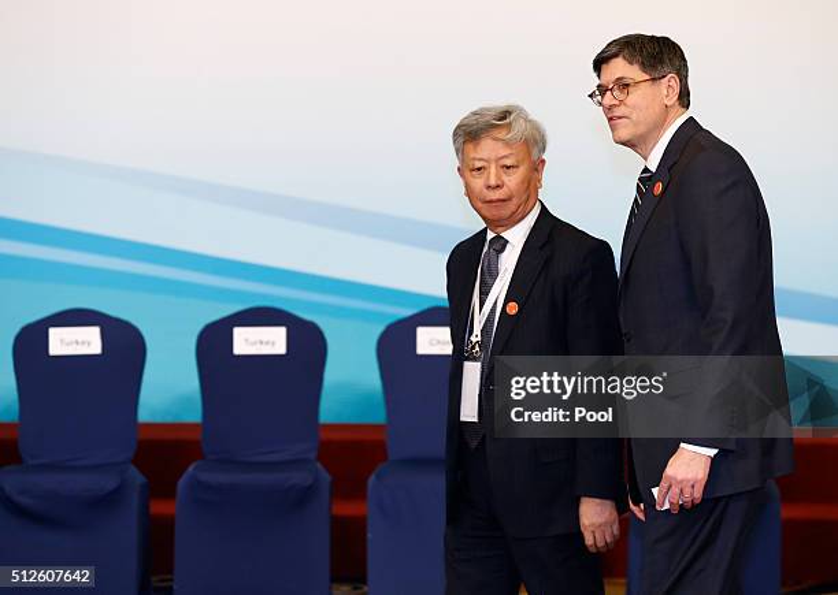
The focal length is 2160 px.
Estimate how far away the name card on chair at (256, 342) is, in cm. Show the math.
Edge pixels: (232, 341), (287, 340)
Real span ~ 19.9 cm
Apparent span = sqrt((287 - 232)**2 + (341 - 340)**2) = 55 px
Depth = focal length * real span / apparent span = 2160 * 19.9 / 55 = 781.5 cm
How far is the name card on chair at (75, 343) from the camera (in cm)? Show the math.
Edge pixels: (47, 341), (102, 340)
Real span ~ 20.1 cm
Apparent span = sqrt((102 - 47)**2 + (341 - 340)**2) = 55 px
Depth = focal length * real span / apparent span = 2160 * 20.1 / 55 = 789.4 cm
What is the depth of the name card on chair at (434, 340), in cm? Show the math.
Edge pixels: (415, 340), (451, 340)
Real span ~ 12.7 cm
Apparent span = 451 - 415 = 36 px
Depth = focal length * real span / apparent span = 2160 * 12.7 / 36 = 762.0 cm
